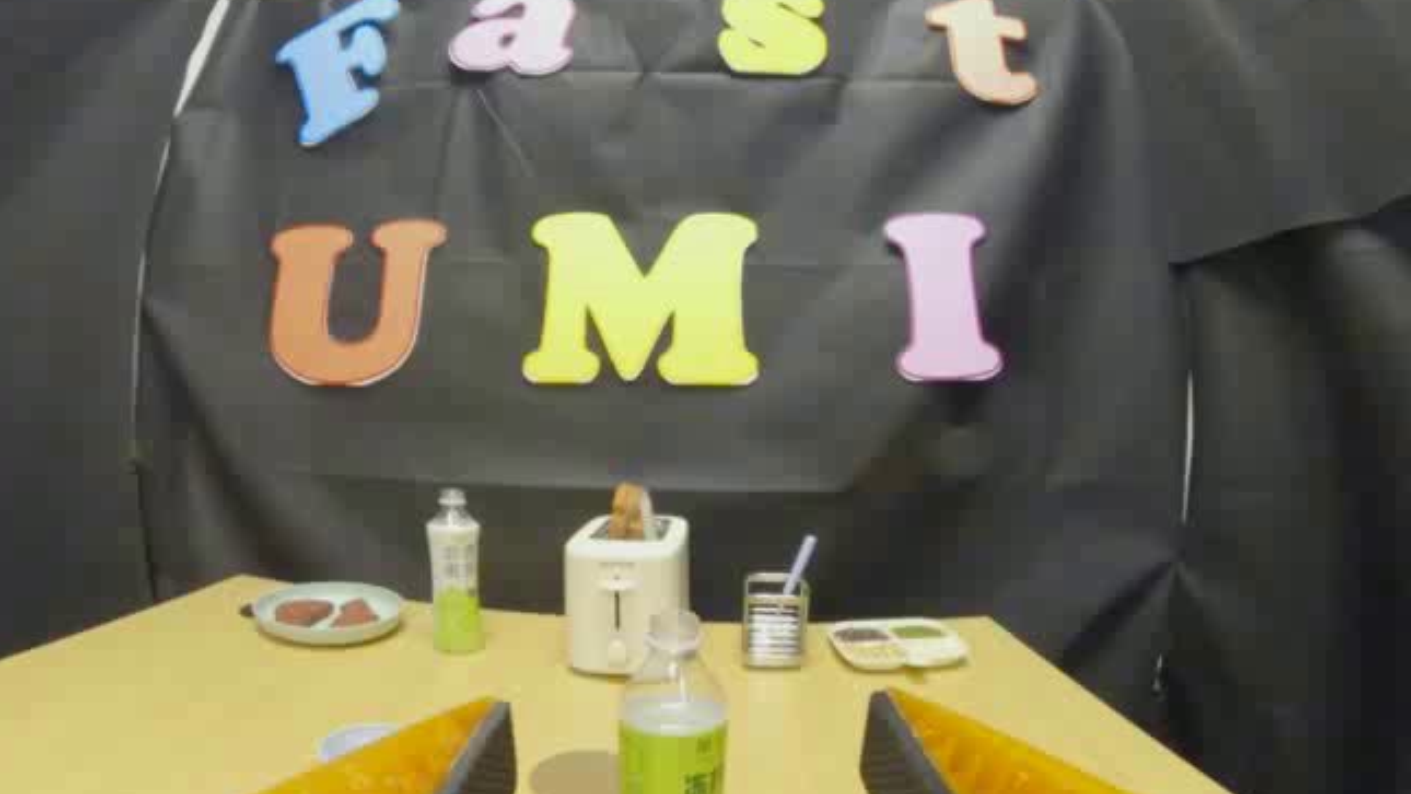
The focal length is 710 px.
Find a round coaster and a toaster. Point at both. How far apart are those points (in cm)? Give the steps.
Round coaster: pixel (574, 777), depth ≈ 46.6 cm
Toaster: pixel (624, 593), depth ≈ 70.0 cm
Offset across the image ≈ 11.0 cm
Depth offset = 70.0 - 46.6 = 23.4 cm
Distance = sqrt(offset across the image^2 + depth offset^2) = sqrt(11.0^2 + 23.4^2) = 25.9 cm
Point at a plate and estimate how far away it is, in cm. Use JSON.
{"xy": [327, 613], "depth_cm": 78.9}
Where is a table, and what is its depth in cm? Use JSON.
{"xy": [154, 711], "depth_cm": 42.7}
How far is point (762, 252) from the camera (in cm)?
102.6
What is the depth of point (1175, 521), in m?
0.957
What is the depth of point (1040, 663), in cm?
69.8
